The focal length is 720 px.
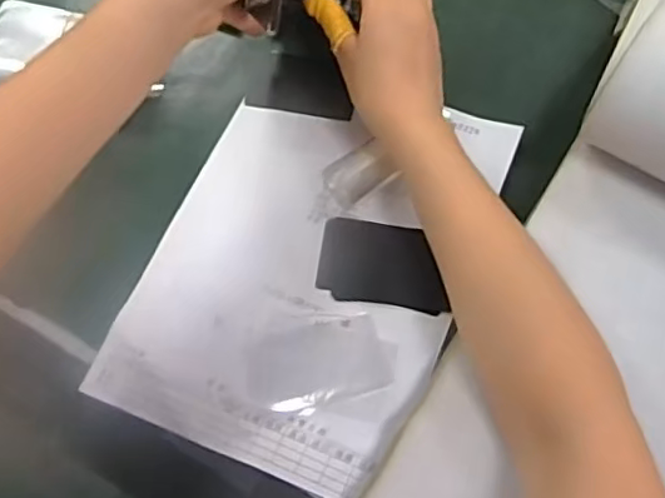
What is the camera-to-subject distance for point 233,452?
458mm

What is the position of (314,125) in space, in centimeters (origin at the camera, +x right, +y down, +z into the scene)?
(-1.3, -9.5, 55.3)

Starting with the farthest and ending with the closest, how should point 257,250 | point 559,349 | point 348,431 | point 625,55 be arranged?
point 257,250
point 348,431
point 625,55
point 559,349

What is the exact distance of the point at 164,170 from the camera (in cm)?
53.9

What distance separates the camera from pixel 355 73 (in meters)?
0.480

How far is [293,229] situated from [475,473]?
0.211 m

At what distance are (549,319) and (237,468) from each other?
22.3 centimetres

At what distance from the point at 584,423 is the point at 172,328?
0.902 feet

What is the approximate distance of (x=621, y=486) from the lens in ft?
1.042

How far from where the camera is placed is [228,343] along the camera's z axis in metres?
0.485

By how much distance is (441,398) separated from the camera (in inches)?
16.82

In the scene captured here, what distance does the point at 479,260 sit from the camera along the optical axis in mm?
410

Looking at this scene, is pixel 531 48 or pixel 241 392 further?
pixel 531 48

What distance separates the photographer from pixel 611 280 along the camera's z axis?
0.443 meters

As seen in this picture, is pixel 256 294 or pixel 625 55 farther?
pixel 256 294

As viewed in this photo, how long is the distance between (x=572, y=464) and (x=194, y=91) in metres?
0.387

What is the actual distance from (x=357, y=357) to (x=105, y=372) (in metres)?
0.164

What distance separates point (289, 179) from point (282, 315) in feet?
0.340

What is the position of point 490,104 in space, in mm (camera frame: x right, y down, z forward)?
(123, -113, 555)

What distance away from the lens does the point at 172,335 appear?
19.16 inches

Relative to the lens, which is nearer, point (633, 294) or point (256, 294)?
point (633, 294)

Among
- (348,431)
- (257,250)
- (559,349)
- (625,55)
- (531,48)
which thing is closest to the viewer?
(559,349)

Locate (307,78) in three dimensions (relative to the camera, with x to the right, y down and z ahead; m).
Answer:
(-0.020, -0.139, 0.584)
